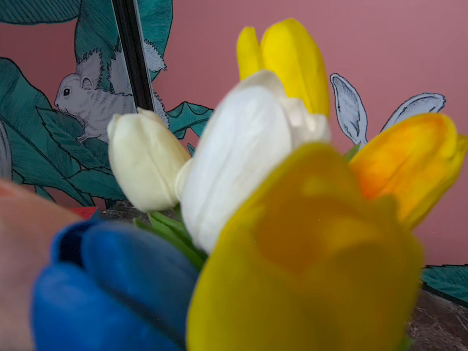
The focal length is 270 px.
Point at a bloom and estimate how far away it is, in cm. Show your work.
Location: (149, 155)
Endpoints: (117, 182), (174, 136)
Apparent size = √((174 - 117)² + (182 - 136)²) = 73 px
Actual size ≈ 3.1 cm
Distance from the camera = focal length · actual size / apparent size = 270 · 3.1 / 73 = 11.5 cm
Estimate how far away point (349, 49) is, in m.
0.404
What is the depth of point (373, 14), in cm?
37.2
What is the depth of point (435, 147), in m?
0.079
